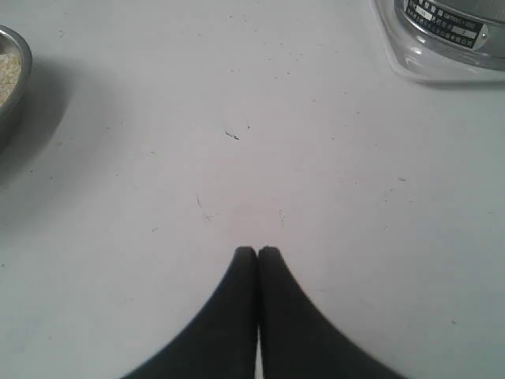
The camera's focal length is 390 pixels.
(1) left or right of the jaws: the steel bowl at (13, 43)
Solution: left
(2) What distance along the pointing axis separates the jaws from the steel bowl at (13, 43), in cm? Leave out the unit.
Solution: 27.4
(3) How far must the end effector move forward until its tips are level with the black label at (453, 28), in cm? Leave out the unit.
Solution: 27.0
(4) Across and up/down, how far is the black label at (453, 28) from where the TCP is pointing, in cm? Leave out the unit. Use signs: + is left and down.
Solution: [-17.8, -6.9]
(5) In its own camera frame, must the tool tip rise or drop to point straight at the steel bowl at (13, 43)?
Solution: up
